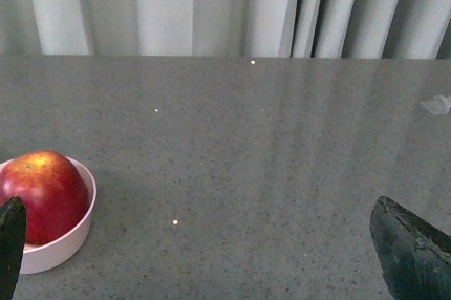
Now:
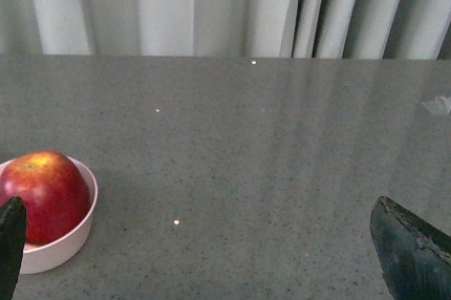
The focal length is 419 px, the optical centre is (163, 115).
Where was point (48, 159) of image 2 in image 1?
[47, 160]
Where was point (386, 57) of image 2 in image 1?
[385, 56]
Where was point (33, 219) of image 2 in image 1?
[32, 219]
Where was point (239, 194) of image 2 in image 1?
[238, 194]
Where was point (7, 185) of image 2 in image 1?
[6, 185]
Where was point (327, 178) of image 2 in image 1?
[326, 178]
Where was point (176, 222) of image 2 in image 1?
[175, 222]
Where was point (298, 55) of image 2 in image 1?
[297, 54]
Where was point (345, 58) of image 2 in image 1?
[344, 57]
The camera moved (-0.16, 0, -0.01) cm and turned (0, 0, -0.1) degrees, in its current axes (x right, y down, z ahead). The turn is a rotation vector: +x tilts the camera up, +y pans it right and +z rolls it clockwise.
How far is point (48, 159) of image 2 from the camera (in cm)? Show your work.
Same point in image 1: (47, 160)
Lens distortion: small
Corrected for the turn = (47, 160) rotated by (0, 0, 0.1) degrees = (47, 160)
Parallax in x = 47 − 48 = -1 px, too small to triangulate
Depth by eye ≈ 35.9 cm
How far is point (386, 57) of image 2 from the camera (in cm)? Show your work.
Same point in image 1: (385, 56)
Lens distortion: small
Corrected for the turn = (385, 56) rotated by (0, 0, 0.1) degrees = (385, 56)
Parallax in x = 385 − 386 = -1 px, too small to triangulate
Depth by eye ≈ 71.2 cm
